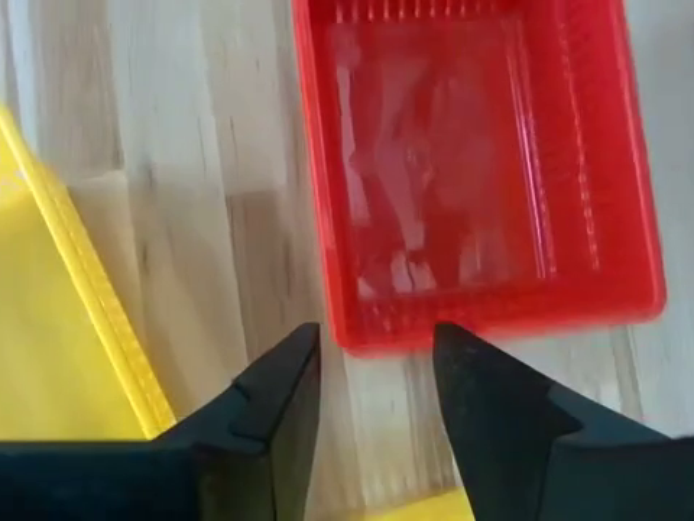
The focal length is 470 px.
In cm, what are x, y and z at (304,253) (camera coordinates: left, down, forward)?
(2.0, -0.3, 22.3)

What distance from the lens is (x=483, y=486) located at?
80 millimetres

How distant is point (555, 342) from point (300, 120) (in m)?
0.165

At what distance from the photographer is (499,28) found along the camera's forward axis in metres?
0.235

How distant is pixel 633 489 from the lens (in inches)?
1.83

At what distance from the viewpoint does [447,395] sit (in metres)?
0.096

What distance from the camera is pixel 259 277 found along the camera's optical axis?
220mm

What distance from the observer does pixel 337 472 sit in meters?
0.217

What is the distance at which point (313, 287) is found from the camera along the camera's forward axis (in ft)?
0.728

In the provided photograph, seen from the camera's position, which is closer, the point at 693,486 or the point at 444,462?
the point at 693,486

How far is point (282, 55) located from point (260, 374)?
19.3 centimetres

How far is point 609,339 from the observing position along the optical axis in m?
0.232

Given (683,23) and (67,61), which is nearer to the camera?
(67,61)

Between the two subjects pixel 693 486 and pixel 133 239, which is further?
pixel 133 239

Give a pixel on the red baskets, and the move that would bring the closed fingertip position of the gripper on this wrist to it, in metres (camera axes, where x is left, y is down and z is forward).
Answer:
(474, 165), offset (-0.054, -0.066, 0.120)

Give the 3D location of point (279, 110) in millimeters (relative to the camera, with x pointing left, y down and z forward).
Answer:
(33, -72, 226)

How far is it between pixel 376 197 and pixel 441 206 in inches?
1.25

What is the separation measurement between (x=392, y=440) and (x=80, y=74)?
0.747ft
